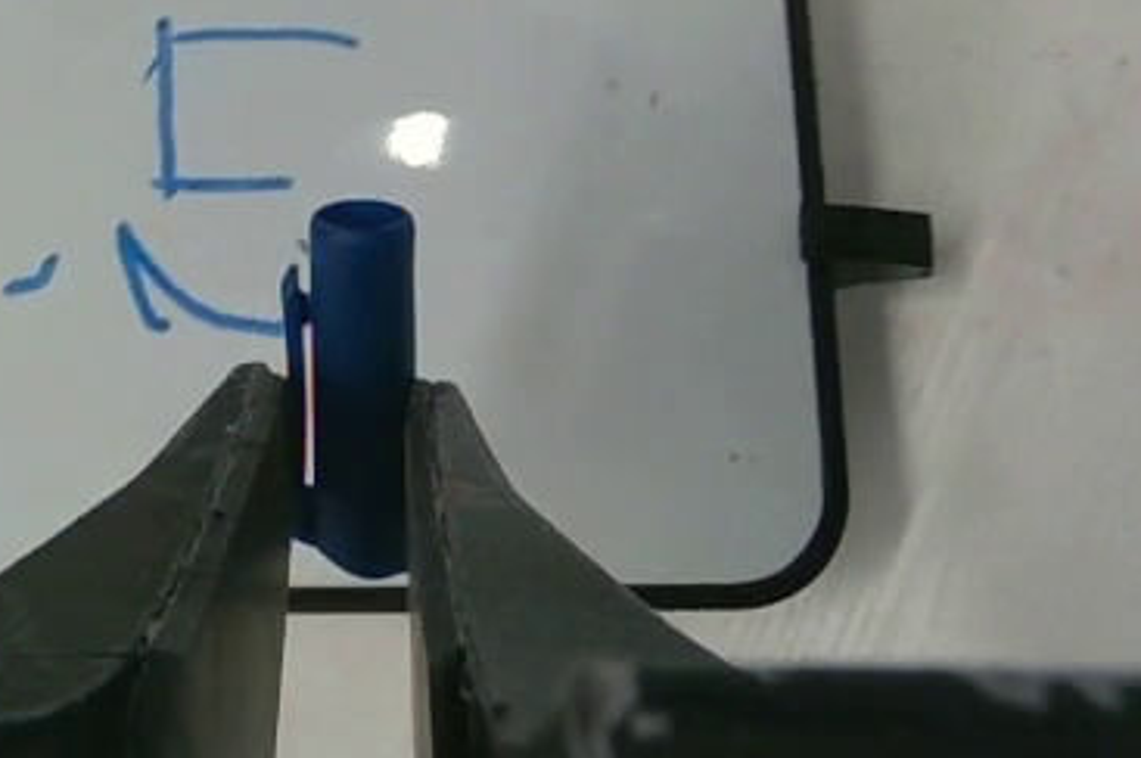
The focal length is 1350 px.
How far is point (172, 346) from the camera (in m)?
0.30
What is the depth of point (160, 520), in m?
0.10
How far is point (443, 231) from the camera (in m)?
0.30
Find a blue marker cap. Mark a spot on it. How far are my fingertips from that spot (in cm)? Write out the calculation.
Where the fingertips would meet: at (347, 408), depth ≈ 14.9 cm
Blue marker cap: at (359, 309), depth ≈ 13.7 cm
Ahead = object depth - fingertip depth = 13.7 - 14.9 = -1.2 cm
Right of the fingertips ≈ 0.2 cm
Down from the fingertips ≈ -1.1 cm
Straight-line distance = sqrt(ahead^2 + right^2 + down^2) = sqrt((-1.2)^2 + 0.2^2 + (-1.1)^2) = 1.6 cm
